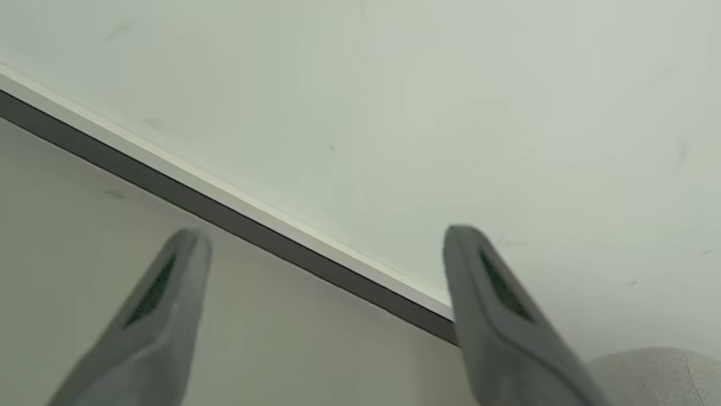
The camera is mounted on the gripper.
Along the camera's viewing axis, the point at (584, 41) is 64.9 centimetres out.
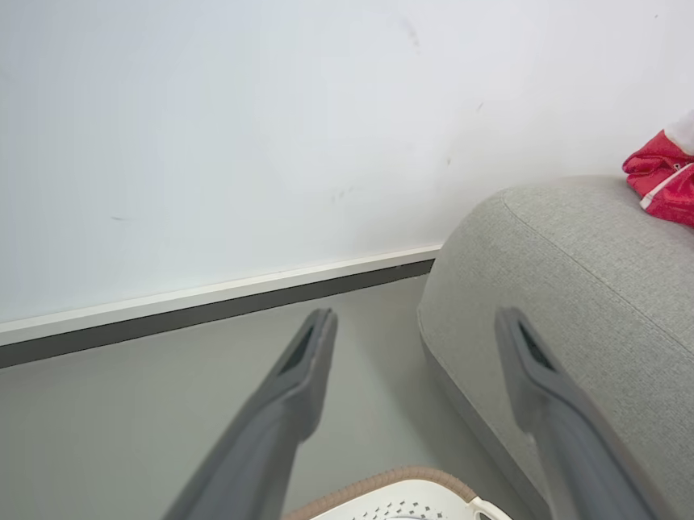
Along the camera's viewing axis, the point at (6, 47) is 38.1 centimetres out.
